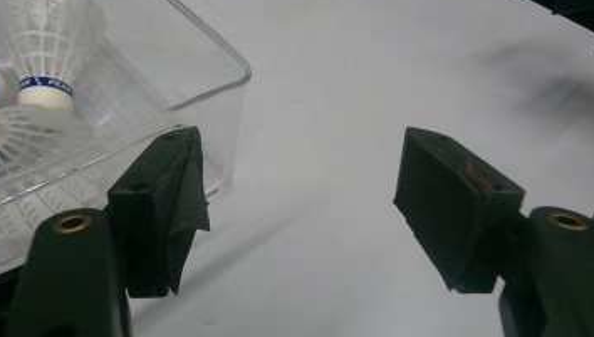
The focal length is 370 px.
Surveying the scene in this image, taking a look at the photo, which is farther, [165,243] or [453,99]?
[453,99]

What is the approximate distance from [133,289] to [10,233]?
13.1 cm

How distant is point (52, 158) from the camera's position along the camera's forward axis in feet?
0.382

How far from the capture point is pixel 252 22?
0.334 meters

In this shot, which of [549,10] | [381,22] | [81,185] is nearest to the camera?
[81,185]

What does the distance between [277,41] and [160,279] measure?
281mm

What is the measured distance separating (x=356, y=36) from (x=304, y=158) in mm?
176

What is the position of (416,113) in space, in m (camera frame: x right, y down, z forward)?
(0.098, -0.045, 0.304)

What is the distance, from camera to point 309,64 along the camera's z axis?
1.025 ft

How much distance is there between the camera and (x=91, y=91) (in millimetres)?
237

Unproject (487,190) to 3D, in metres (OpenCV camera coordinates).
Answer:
(0.039, 0.004, 0.075)

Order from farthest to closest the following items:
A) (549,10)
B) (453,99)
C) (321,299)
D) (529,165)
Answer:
(549,10) → (453,99) → (529,165) → (321,299)

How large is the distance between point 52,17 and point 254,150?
135 millimetres

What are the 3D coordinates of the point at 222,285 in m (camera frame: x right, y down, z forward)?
(-0.037, 0.058, 0.178)

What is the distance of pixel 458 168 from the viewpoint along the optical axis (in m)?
0.082

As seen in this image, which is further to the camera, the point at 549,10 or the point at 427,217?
the point at 549,10

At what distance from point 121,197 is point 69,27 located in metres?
0.186

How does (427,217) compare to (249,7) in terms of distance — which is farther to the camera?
(249,7)

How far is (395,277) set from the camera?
20.3 centimetres

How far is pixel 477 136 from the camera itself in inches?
11.89

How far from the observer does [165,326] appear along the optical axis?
0.160m

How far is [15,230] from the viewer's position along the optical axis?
0.165 meters
